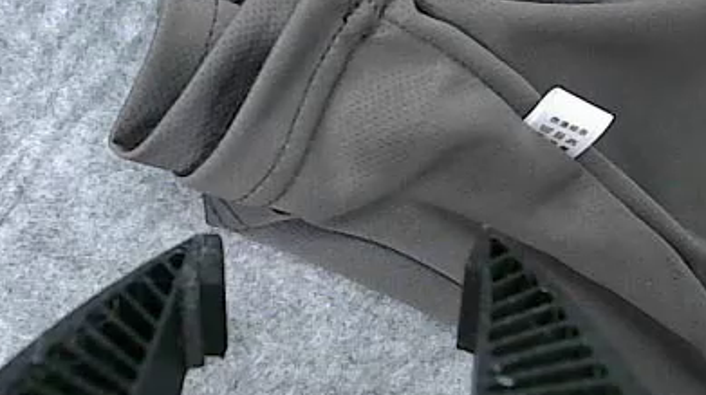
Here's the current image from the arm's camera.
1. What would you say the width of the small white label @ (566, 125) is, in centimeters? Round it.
About 1 cm
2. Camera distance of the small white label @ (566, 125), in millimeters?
About 184 mm
